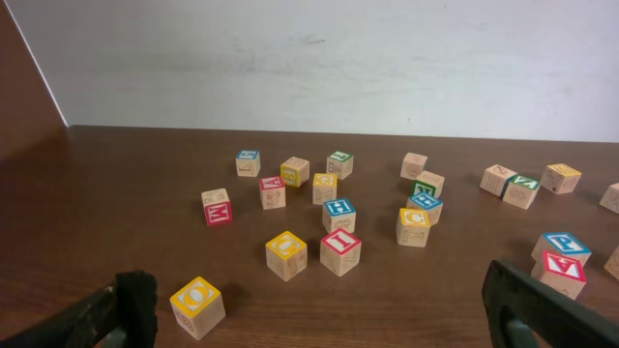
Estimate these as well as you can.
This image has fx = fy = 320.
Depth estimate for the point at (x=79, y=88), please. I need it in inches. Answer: ~24.5 in
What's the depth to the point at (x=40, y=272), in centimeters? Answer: ~32.0 cm
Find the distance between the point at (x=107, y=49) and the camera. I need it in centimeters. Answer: ~57.9 cm
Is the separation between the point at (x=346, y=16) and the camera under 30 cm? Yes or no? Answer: no
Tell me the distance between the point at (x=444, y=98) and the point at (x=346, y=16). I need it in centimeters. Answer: ~22.9 cm
